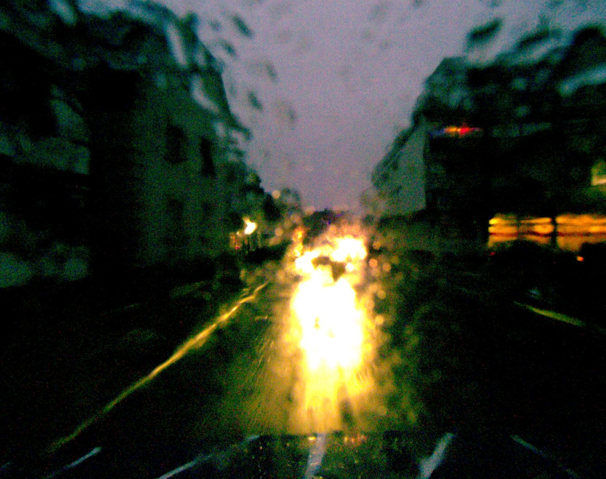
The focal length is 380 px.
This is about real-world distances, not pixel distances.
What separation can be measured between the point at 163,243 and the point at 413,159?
21457mm

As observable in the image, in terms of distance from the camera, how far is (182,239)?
13.3m

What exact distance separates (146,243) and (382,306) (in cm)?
687

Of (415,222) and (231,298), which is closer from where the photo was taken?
(231,298)

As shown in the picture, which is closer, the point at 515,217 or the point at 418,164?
the point at 515,217

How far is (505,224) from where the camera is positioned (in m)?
23.9

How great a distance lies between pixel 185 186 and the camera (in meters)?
13.4

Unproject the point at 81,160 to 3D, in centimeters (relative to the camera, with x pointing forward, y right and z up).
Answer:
(889, -500, 179)

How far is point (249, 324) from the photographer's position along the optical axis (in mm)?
8141

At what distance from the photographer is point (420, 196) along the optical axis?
84.7 feet

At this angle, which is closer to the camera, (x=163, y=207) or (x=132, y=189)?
(x=132, y=189)

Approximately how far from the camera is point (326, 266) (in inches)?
706

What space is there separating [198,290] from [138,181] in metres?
3.94

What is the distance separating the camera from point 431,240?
26108 mm

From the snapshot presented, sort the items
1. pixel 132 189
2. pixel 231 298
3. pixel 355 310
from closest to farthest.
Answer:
pixel 355 310, pixel 132 189, pixel 231 298

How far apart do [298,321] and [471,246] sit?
19.6 m

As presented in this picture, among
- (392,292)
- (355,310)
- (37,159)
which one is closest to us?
(37,159)

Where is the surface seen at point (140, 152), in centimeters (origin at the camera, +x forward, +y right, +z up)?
(1074, -448, 240)

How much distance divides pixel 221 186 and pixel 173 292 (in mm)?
6777

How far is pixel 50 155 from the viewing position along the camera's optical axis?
8016 millimetres

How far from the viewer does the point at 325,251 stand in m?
17.9

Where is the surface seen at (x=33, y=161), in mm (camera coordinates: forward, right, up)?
(7630, -5192, 1504)

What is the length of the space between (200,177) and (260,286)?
15.5 feet
